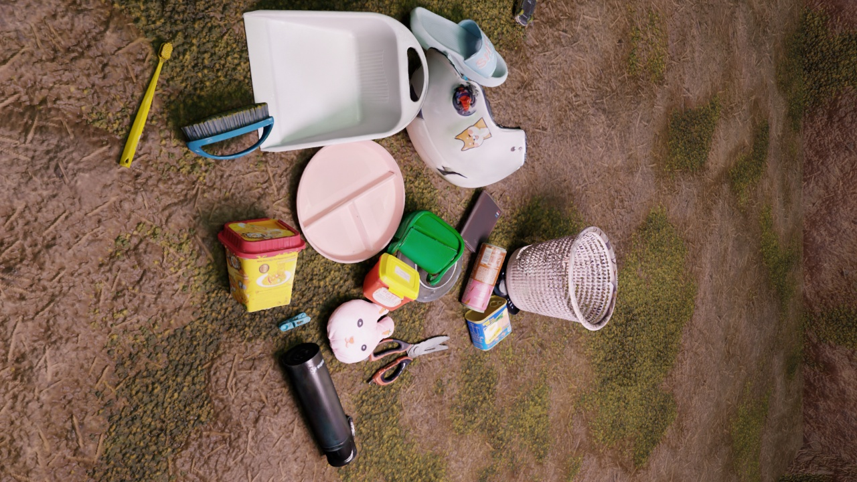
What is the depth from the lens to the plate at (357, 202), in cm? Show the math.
Opposite edges: (352, 142), (351, 263)
Physical span across the line of sight: about 22.2 cm
Apparent span = sqrt((352 - 351)^2 + (263 - 142)^2) = 121 px
Focal length: about 610 px
Distance from the camera = focal length * physical span / apparent span = 610 * 22.2 / 121 = 111.9 cm
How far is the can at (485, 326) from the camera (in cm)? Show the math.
Opposite edges: (490, 296), (503, 339)
Physical span across the line of sight: about 10.0 cm
Apparent span = sqrt((503 - 490)^2 + (339 - 296)^2) = 45 px
Distance from the camera = focal length * physical span / apparent span = 610 * 10.0 / 45 = 135.6 cm
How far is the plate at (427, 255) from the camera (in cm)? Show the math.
Opposite edges: (408, 213), (451, 289)
Physical span across the line of sight: about 18.0 cm
Apparent span = sqrt((451 - 408)^2 + (289 - 213)^2) = 87 px
Distance from the camera = focal length * physical span / apparent span = 610 * 18.0 / 87 = 126.2 cm
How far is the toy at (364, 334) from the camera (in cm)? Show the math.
Opposite edges: (327, 330), (394, 330)
Physical span across the line of sight: about 12.8 cm
Apparent span = 394 - 327 = 67 px
Distance from the camera = focal length * physical span / apparent span = 610 * 12.8 / 67 = 116.5 cm
